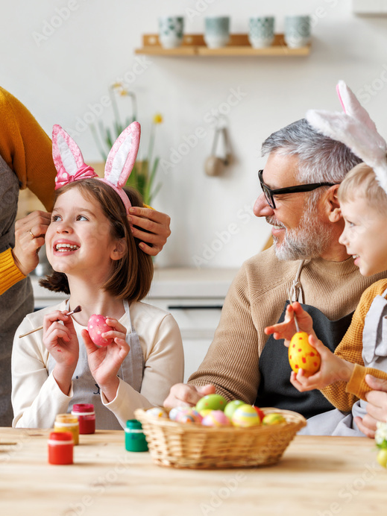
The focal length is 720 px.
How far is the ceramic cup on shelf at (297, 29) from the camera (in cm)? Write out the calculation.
Opposite edges: (297, 15), (297, 48)
Actual size ≈ 14.2 cm
Size in pixels = 48 − 15 = 33 px
Distance = focal length × actual size / size in pixels = 720 × 14.2 / 33 = 309.8 cm
